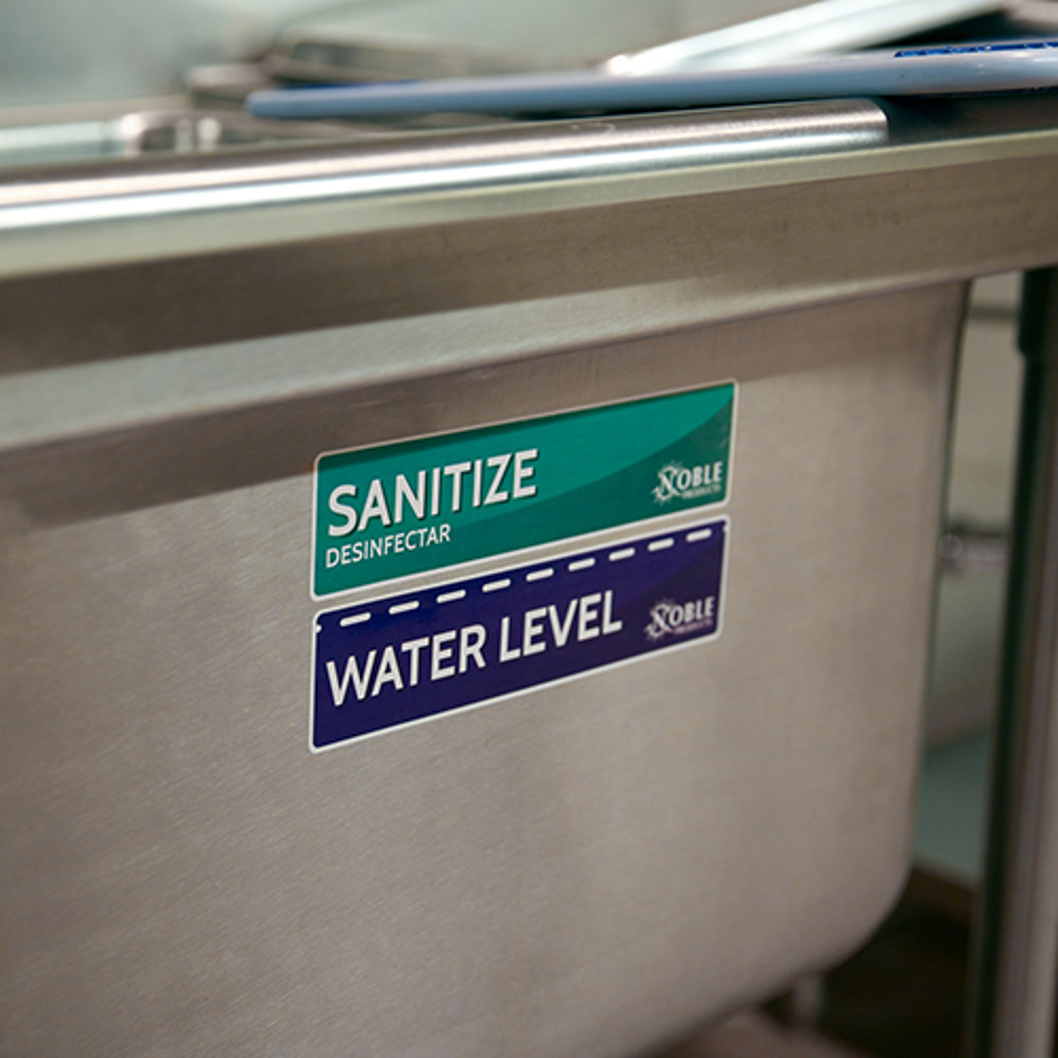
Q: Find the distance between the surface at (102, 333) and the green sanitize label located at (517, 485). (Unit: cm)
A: roughly 24.4 cm
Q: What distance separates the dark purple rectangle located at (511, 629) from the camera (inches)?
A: roughly 40.7 in
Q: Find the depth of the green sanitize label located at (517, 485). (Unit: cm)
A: roughly 101.0 cm
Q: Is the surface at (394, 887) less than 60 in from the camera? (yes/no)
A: yes
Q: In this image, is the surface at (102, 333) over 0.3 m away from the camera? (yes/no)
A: yes
